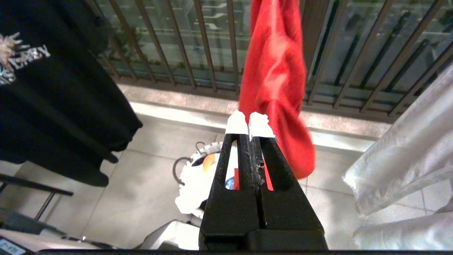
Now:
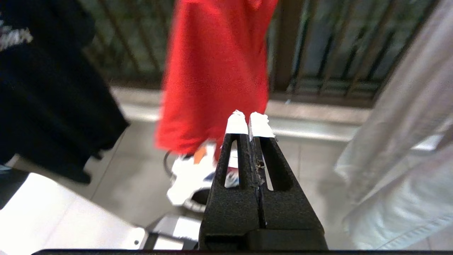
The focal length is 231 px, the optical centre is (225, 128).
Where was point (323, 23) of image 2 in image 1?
[346, 33]
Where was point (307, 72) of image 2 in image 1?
[325, 79]
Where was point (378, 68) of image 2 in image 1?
[401, 80]
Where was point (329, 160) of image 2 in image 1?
[340, 170]
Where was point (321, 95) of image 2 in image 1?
[337, 105]
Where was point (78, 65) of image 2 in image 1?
[88, 78]
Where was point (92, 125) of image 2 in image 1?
[104, 135]
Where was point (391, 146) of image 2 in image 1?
[410, 183]
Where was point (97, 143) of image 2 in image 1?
[108, 151]
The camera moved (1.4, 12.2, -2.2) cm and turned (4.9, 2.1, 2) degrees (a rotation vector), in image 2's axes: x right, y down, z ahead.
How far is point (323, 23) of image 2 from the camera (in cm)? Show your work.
In image 1: (346, 33)
Lens distortion: small
Without the rotation = (346, 33) rotated by (-4.9, -2.1, -2) degrees = (329, 53)
Disparity in y = 53 − 23 = 30 px
Pixels from centre = 53 − 128 = -75 px
Depth = (focal length × move down − pixels from centre × move ahead) ÷ disparity = (231 × 12.2 − (-75) × (-2.2)) ÷ 30 = (2818.2 − 165) ÷ 30 = 2653.2 ÷ 30 = 88.4 cm
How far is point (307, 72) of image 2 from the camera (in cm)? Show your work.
In image 1: (325, 79)
Lens distortion: small
Without the rotation = (325, 79) rotated by (-4.9, -2.1, -2) degrees = (312, 97)
Disparity in y = 97 − 72 = 25 px
Pixels from centre = 97 − 128 = -31 px
Depth = (focal length × move down − pixels from centre × move ahead) ÷ disparity = (231 × 12.2 − (-31) × (-2.2)) ÷ 25 = (2818.2 − 68.2) ÷ 25 = 2750 ÷ 25 = 110.0 cm
